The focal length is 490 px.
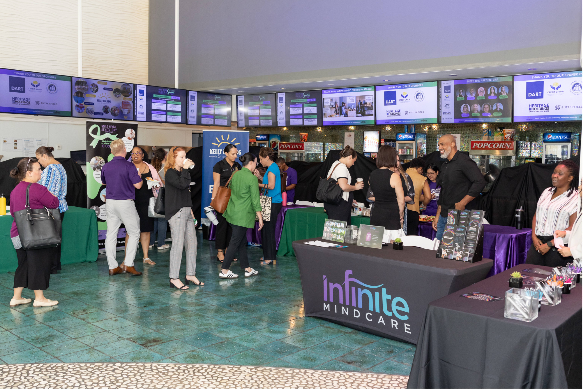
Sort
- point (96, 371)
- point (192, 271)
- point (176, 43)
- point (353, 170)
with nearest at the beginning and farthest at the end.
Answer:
point (96, 371)
point (192, 271)
point (353, 170)
point (176, 43)

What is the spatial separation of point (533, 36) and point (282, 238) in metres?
4.20

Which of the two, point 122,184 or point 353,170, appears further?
point 353,170

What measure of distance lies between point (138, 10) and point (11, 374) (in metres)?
9.11

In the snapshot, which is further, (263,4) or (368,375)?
(263,4)

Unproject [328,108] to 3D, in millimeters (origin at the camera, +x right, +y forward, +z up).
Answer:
(666, 8703, 1536)

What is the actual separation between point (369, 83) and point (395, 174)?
12.2 ft

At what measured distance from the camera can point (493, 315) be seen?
229cm

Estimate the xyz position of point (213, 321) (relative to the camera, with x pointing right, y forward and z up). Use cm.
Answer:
(-68, 425, -110)

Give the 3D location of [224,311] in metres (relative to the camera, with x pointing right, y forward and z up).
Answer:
(-0.63, 4.54, -1.09)

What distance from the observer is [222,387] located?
298 cm

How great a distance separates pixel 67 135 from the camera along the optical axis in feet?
29.6

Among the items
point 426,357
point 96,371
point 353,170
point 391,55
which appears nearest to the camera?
point 426,357

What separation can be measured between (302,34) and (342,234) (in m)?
4.96

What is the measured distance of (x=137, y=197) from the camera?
664cm

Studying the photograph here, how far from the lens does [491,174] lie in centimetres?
693

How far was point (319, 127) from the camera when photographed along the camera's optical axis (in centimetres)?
933

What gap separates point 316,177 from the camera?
9.13m

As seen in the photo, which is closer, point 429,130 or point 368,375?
point 368,375

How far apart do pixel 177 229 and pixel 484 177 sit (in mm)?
4034

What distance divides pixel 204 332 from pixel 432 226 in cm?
273

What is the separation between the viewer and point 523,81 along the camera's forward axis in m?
6.65

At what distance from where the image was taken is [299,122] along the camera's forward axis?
9.15 meters
